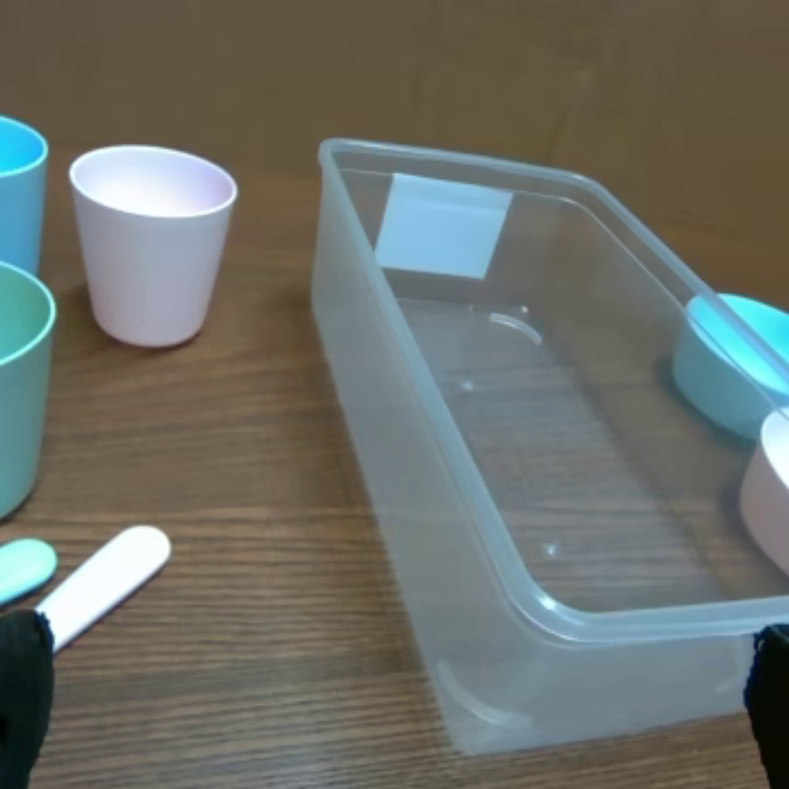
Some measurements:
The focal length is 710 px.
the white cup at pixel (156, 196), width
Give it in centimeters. 6.4
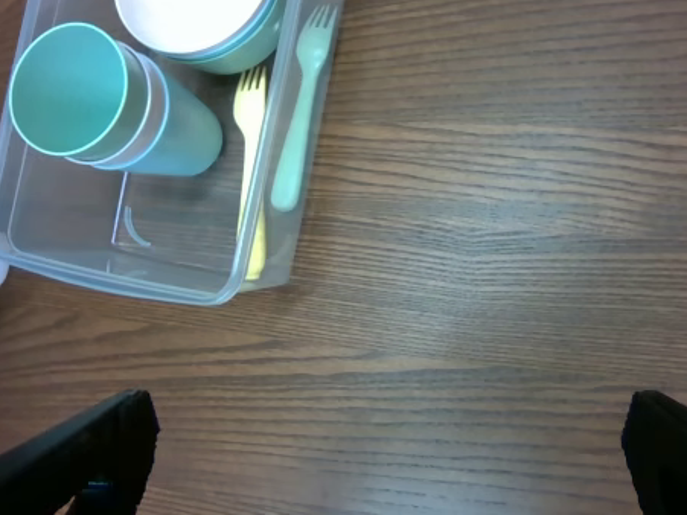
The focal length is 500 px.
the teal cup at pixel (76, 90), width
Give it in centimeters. 8.1
